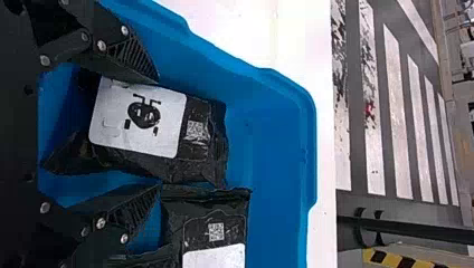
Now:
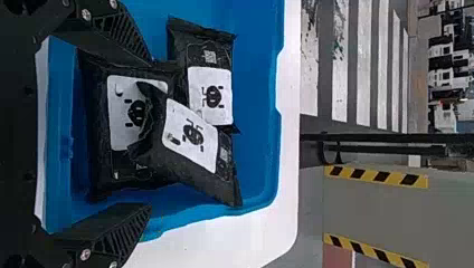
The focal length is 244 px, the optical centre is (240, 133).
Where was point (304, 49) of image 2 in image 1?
[335, 120]
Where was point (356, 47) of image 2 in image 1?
[388, 115]
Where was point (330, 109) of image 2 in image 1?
[365, 182]
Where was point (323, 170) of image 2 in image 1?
[362, 255]
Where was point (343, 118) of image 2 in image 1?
[381, 191]
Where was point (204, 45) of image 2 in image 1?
[208, 217]
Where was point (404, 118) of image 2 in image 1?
[452, 188]
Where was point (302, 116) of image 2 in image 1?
[337, 191]
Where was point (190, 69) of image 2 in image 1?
[186, 256]
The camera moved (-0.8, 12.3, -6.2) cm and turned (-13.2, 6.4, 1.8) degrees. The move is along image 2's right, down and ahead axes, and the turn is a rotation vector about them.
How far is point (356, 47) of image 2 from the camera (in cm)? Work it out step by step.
In image 1: (388, 115)
Lens distortion: small
With the camera's turn undone = (388, 115) rotated by (13.2, -6.4, -1.8) degrees = (357, 55)
Shift in y = 55 − 47 = 8 px, too small to triangulate
Depth by eye ≈ 290.5 cm
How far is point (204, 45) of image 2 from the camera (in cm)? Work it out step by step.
In image 1: (208, 217)
Lens distortion: small
With the camera's turn undone = (208, 217) rotated by (13.2, -6.4, -1.8) degrees = (184, 160)
Shift in y = 160 − 45 = 115 px
Pixels from centre = 160 − 133 = 27 px
Depth = (focal length × move down − pixels from centre × move ahead) ÷ shift = (244 × 12.3 − 27 × (-6.2)) ÷ 115 = (3001.2 − (-167.4)) ÷ 115 = 3168.6 ÷ 115 = 27.6 cm
